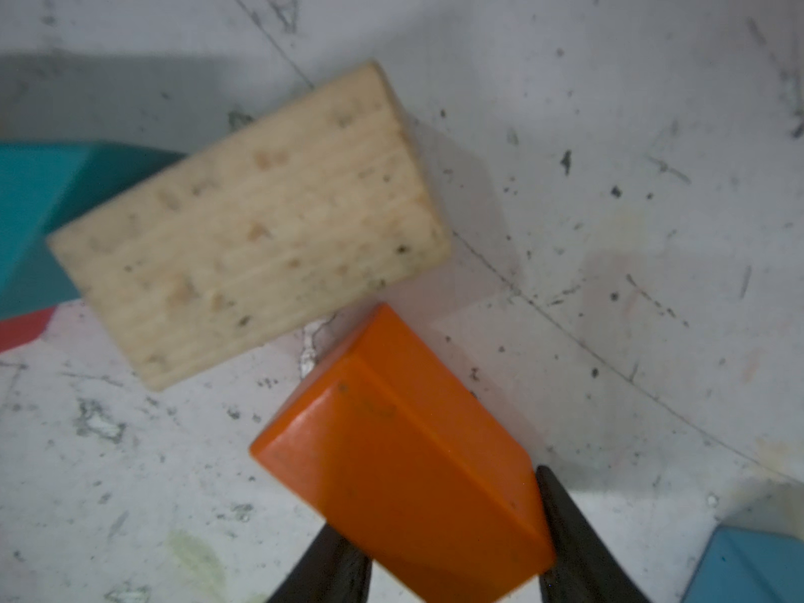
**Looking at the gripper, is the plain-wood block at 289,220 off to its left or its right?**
Confirmed: left.

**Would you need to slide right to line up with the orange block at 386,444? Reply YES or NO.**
NO

